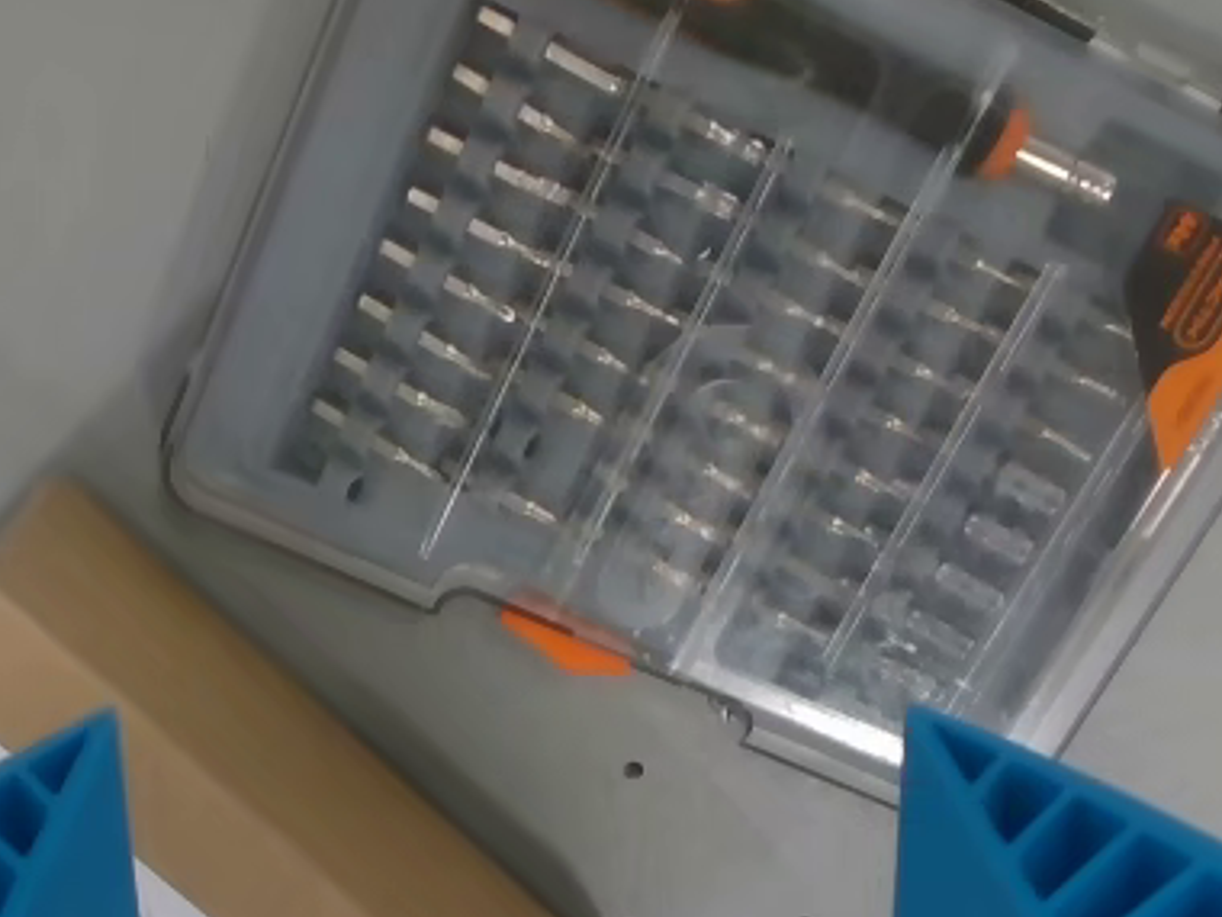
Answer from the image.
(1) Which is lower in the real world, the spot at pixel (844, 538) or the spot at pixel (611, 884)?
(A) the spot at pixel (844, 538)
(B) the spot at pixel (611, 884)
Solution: B
